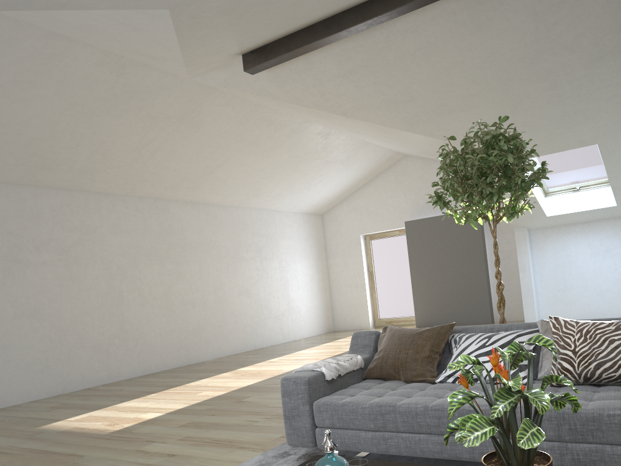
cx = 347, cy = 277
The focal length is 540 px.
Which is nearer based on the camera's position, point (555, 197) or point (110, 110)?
point (110, 110)

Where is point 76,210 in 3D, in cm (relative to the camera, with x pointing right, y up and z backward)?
(-382, 94, -756)

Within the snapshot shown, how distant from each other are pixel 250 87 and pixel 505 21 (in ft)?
9.80

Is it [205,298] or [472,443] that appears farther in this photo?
[205,298]

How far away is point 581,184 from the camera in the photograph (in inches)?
338

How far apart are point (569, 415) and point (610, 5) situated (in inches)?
171

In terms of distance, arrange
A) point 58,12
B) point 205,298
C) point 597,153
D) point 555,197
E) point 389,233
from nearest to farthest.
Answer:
point 58,12 < point 597,153 < point 555,197 < point 205,298 < point 389,233

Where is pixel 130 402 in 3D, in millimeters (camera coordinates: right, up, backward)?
(-2395, -1374, -5923)

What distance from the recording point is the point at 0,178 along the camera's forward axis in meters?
6.66

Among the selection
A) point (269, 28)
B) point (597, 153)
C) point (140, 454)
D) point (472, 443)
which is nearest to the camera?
point (472, 443)

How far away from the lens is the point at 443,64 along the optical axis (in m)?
5.83

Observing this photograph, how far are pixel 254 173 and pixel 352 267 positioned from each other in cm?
381

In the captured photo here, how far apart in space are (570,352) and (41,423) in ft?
16.4

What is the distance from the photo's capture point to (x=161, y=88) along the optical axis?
640 centimetres

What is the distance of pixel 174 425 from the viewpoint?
15.0 feet

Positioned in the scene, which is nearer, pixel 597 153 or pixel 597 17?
pixel 597 17

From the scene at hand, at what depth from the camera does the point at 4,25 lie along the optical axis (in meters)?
4.79

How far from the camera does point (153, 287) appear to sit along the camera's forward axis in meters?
8.54

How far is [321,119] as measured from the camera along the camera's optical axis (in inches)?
311

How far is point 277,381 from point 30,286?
351 cm

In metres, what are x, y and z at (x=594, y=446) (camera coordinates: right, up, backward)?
(1.01, -0.69, -2.20)

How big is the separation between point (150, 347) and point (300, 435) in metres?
6.08

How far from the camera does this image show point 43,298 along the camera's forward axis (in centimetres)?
706
